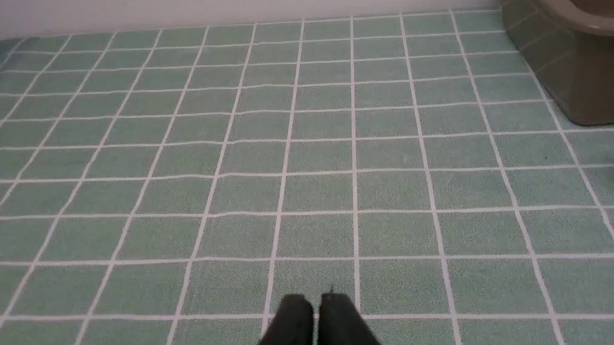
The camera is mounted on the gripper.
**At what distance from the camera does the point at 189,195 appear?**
Roughly 35.7cm from the viewpoint.

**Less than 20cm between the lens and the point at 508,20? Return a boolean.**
False

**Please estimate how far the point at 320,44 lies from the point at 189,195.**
It's about 21.9cm.

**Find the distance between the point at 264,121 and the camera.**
Depth: 41.6cm.

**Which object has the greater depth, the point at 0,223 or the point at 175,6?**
The point at 175,6, it's more distant.

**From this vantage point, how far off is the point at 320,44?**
Depth: 50.8cm.

